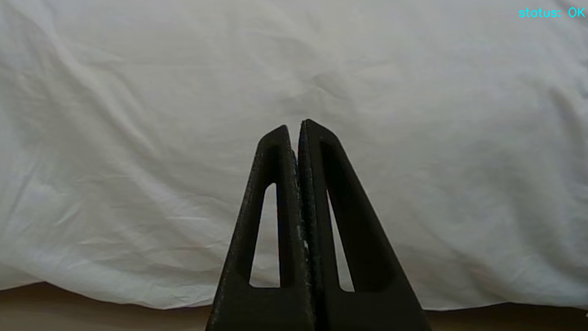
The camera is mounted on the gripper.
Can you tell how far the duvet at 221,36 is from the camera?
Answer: 524 millimeters
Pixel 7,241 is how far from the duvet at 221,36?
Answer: 372 millimeters
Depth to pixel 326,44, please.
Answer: 522 millimeters
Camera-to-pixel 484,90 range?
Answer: 525 millimeters
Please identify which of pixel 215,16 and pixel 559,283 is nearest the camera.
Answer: pixel 215,16
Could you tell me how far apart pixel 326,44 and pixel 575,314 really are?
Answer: 702 millimeters
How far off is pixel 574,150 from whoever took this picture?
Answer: 548 millimeters
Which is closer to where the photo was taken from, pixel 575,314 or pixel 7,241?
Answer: pixel 7,241
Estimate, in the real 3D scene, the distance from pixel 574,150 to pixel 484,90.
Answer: 121 millimeters
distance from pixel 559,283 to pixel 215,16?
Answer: 524 millimeters
